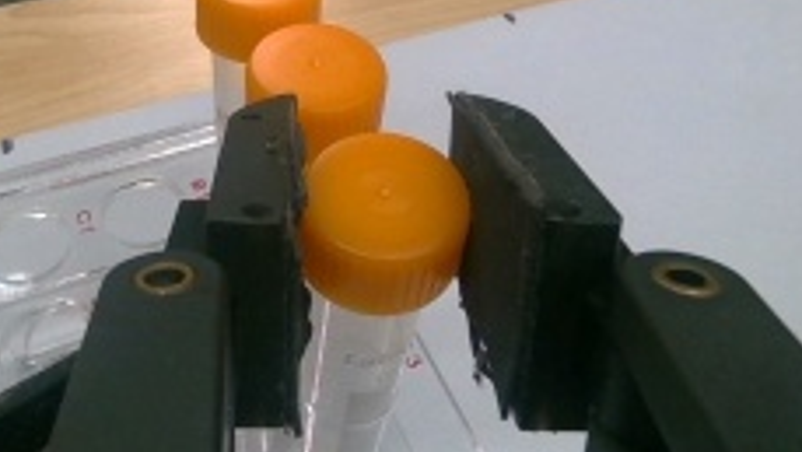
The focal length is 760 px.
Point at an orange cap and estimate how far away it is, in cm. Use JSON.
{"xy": [386, 194], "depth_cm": 8.6}
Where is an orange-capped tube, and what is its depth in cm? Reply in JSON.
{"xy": [316, 61], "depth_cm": 9.8}
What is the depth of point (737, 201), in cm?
25.0
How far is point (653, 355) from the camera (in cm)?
6.3
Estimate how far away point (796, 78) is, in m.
0.29
